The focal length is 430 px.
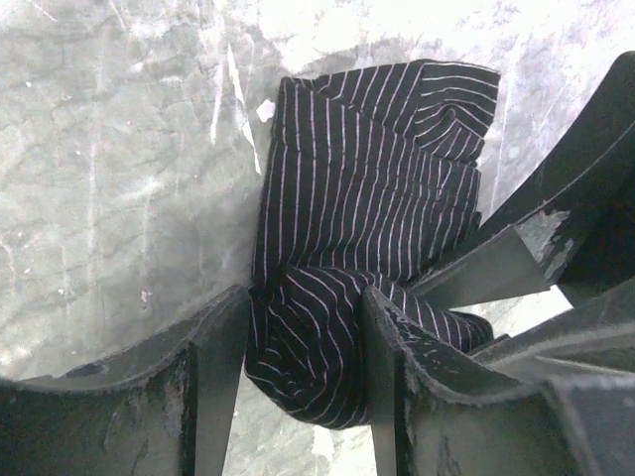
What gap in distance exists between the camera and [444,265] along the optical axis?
172mm

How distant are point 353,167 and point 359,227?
0.023m

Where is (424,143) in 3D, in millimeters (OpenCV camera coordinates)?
(42, -37, 168)

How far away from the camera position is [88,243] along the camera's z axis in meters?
0.123

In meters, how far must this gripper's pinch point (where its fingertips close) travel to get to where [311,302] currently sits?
0.011

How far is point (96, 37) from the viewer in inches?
4.55

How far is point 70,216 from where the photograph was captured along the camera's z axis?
0.119 meters

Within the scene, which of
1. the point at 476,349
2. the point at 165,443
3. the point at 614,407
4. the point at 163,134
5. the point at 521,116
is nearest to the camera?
the point at 614,407

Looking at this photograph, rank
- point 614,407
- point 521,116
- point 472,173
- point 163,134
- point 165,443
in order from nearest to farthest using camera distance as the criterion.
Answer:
point 614,407
point 165,443
point 163,134
point 472,173
point 521,116

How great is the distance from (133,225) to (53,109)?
0.037 m

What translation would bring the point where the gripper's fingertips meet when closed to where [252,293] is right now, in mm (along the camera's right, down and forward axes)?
(-17, 1, 3)

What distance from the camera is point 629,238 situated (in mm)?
160

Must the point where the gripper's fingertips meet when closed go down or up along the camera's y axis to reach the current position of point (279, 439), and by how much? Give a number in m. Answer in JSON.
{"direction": "down", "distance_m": 0.064}

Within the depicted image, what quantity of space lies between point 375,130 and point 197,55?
6.6 centimetres

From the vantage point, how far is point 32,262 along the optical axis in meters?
0.116

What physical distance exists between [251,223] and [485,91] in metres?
0.111

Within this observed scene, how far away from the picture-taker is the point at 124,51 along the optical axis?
0.394ft

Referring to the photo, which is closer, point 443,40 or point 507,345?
point 507,345

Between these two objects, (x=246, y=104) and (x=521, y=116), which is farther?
(x=521, y=116)

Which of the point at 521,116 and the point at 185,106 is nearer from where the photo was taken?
the point at 185,106

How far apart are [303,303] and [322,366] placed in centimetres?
2.1

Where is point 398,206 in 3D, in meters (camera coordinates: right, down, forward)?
(0.032, -0.012, 0.170)

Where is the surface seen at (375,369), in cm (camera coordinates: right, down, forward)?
(1.5, 3.4, 11.0)

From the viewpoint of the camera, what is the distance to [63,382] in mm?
66

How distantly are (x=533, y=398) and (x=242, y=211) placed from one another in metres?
0.122

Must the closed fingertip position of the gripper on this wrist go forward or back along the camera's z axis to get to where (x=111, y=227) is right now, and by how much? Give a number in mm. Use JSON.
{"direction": "back", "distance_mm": 24}

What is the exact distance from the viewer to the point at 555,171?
6.17 inches
